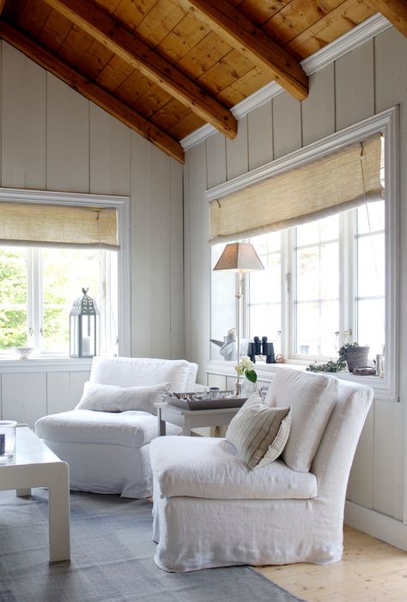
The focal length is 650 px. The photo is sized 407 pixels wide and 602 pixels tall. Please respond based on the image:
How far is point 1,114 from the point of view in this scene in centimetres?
507

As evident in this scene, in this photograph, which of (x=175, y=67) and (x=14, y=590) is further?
(x=175, y=67)

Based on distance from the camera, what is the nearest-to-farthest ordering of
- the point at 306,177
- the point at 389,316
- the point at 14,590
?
1. the point at 14,590
2. the point at 389,316
3. the point at 306,177

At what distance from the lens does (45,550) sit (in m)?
3.11

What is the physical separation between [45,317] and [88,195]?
105 centimetres

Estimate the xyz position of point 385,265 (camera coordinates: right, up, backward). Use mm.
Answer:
(914, 178, -3273)

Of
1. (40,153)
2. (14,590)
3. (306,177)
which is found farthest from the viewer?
(40,153)

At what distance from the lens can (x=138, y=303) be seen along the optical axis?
18.0 feet

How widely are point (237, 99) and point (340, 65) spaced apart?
1.09 metres

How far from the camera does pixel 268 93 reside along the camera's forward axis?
429cm

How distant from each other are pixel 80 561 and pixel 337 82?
2.82 metres

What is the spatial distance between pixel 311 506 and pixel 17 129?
368 centimetres

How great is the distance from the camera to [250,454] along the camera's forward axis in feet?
9.67

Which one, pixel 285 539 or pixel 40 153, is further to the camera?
pixel 40 153

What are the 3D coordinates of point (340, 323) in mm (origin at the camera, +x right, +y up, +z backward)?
(807, -134, -3852)

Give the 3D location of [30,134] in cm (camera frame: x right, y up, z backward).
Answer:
(-136, 131, -514)

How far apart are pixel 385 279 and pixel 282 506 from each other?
1.23 metres

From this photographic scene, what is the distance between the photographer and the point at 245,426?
3.11 metres

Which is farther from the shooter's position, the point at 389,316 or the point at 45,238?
the point at 45,238

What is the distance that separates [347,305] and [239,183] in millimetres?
1367

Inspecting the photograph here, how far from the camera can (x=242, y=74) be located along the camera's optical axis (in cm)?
430

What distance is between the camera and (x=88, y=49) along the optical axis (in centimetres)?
486

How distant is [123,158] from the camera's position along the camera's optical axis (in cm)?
545
